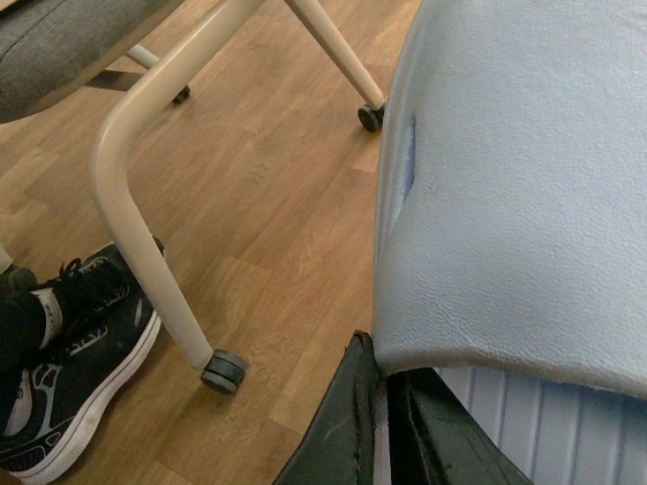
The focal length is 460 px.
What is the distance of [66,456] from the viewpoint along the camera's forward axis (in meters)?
0.558

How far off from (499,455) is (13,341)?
60.2 cm

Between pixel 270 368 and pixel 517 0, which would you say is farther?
pixel 270 368

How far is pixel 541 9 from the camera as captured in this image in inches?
3.63

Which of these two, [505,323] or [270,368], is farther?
[270,368]

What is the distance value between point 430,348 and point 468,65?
5.8cm

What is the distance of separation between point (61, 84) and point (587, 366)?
0.406m

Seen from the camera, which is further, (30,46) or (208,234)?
(208,234)

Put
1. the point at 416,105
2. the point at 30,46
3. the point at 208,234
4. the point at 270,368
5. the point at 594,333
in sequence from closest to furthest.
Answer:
the point at 594,333, the point at 416,105, the point at 30,46, the point at 270,368, the point at 208,234

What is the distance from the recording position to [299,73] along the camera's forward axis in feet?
3.305

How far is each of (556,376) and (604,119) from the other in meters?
0.042

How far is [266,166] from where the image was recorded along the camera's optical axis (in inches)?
33.04

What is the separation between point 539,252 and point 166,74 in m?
0.426

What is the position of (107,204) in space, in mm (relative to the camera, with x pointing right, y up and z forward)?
(-193, 34, 416)

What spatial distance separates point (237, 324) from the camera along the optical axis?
2.128 feet

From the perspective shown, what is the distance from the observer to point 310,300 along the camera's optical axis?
25.41 inches

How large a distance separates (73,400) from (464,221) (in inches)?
24.98

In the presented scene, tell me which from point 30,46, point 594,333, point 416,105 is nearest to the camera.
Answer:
point 594,333

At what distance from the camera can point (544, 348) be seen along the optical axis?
0.063 meters

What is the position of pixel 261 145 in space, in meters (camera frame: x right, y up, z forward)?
(-0.118, 0.184, 0.880)

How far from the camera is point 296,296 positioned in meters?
0.653

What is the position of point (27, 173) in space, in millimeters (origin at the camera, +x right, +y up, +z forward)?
(-651, 152, 1023)

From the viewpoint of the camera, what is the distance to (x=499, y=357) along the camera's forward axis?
0.066 meters
